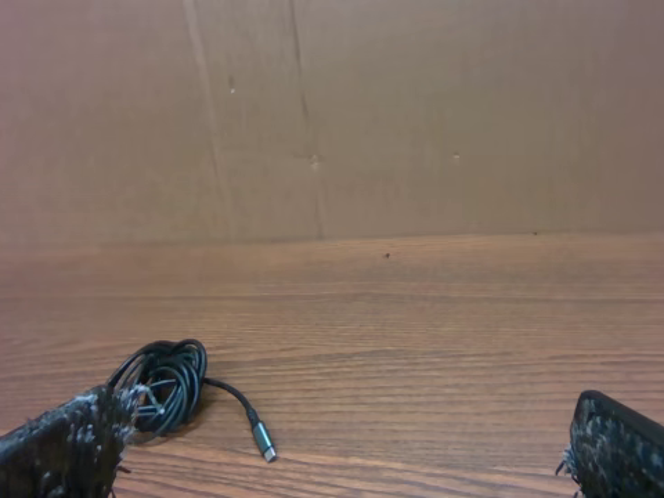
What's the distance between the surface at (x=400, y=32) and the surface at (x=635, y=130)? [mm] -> 304 mm
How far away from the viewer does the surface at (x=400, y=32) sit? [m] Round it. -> 0.53 m
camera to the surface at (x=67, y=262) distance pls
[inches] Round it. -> 28 in
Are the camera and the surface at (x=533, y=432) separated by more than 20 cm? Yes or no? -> Yes
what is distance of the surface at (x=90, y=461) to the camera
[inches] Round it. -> 3 in
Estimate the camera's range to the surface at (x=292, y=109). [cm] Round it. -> 60 cm
